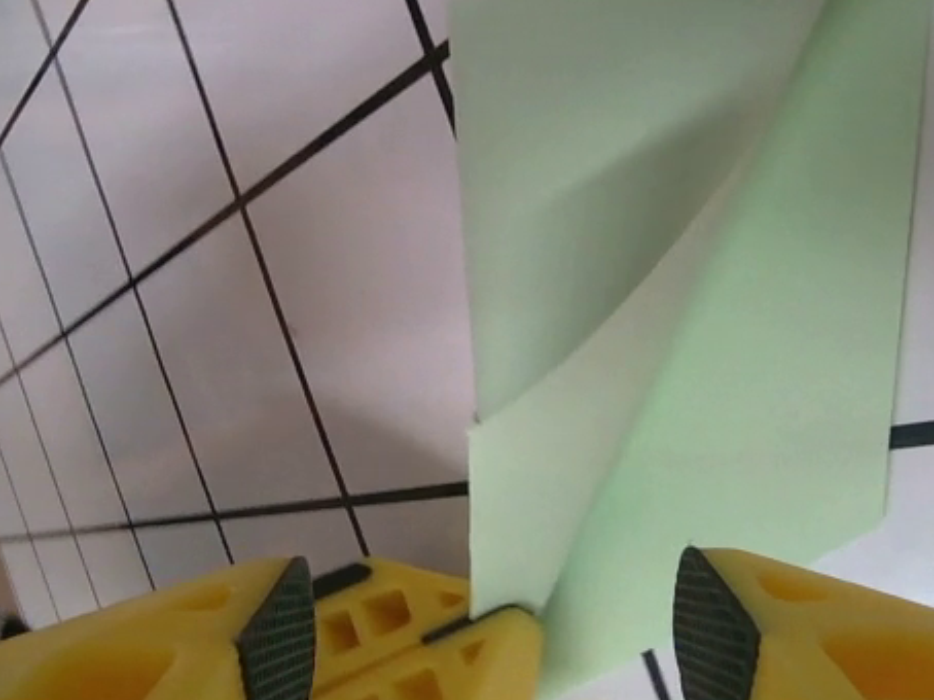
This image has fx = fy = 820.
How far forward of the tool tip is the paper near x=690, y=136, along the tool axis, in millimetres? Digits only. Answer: 76
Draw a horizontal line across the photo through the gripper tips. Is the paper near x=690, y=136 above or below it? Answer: above
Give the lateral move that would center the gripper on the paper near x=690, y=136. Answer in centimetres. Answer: right: 3.6
